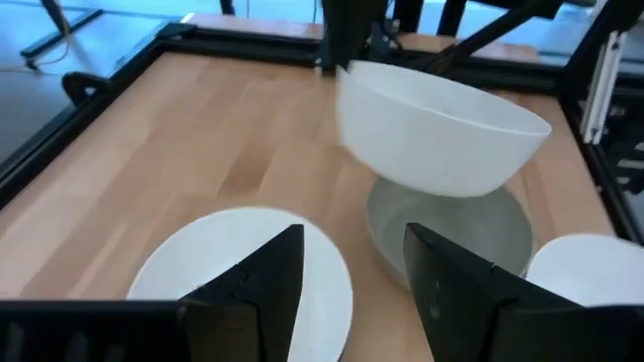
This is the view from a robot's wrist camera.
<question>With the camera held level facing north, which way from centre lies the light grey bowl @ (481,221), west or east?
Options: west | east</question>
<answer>east</answer>
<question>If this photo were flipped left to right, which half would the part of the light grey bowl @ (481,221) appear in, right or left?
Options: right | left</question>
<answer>left</answer>
